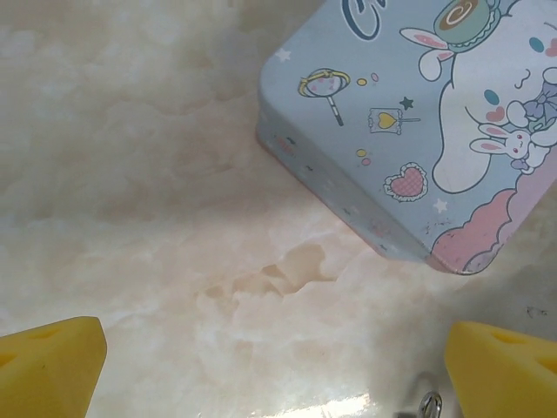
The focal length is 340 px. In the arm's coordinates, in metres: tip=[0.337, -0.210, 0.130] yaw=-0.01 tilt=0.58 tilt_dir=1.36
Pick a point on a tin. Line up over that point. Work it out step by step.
Tin: pixel (409, 131)
Spot straight below the gripper: (249, 290)
Error right in the picture ~ 0.061 m
Error up in the picture ~ 0.075 m
Picture right, in the arm's axes = (cos(yaw), sin(yaw)) = (cos(-0.01), sin(-0.01)) = (1.000, -0.010)
Picture up, in the arm's axes = (-sin(yaw), cos(yaw)) = (0.010, 1.000)
Move = error right * picture right + error up * picture up = 0.061 * (1.000, -0.010) + 0.075 * (0.010, 1.000) = (0.062, 0.074) m
Goal = tip + move = (0.337, -0.210) + (0.062, 0.074) = (0.399, -0.136) m
Distance to move = sqrt(0.062**2 + 0.074**2) = 0.097 m
Lined up before the move (within 0.02 m)? 0.097 >= 0.02, so no
